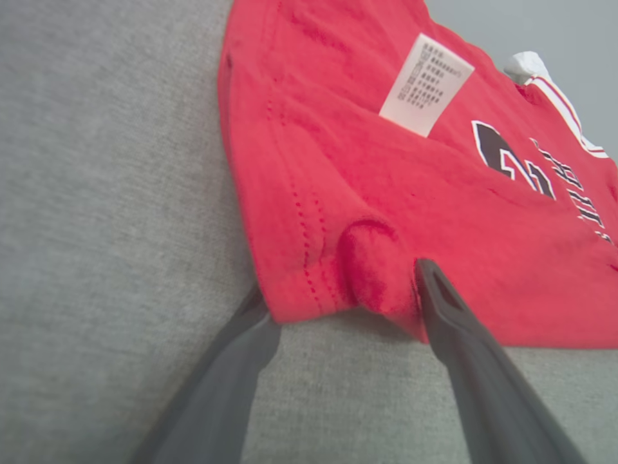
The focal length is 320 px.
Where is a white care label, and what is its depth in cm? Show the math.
Position in the image: (425, 84)
Edges: (400, 124), (448, 50)
Size in the image = √((448 − 400)² + (124 − 50)²) = 88 px
True size ≈ 3.0 cm
Distance from the camera = focal length × true size / size in the image = 320 × 3.0 / 88 = 10.9 cm
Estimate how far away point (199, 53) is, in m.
0.107
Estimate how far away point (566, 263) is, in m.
0.168
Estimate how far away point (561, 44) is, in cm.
59.1
